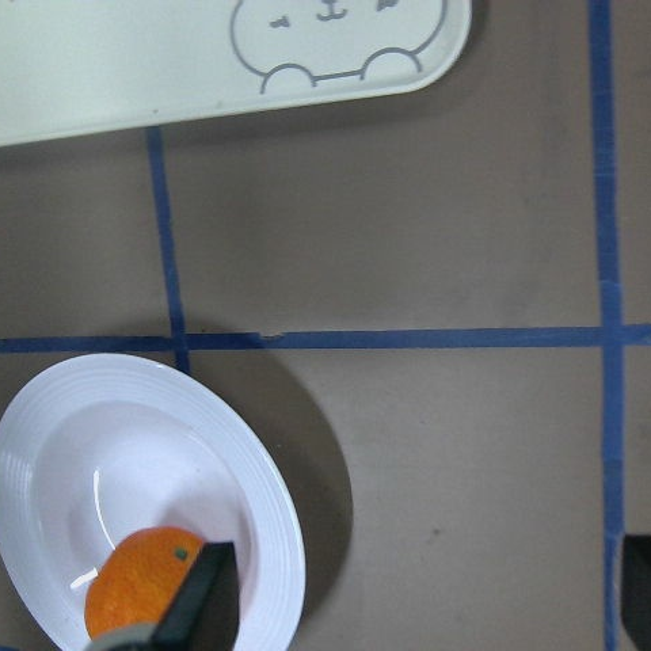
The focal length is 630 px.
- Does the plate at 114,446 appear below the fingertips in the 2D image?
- No.
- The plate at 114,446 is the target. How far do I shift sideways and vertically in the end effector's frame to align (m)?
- Left by 0.179 m; down by 0.045 m.
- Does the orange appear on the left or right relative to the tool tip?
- Left.
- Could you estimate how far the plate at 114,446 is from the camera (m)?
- About 0.398 m.
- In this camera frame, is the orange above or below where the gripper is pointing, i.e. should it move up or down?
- Down.
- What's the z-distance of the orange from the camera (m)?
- About 0.341 m.
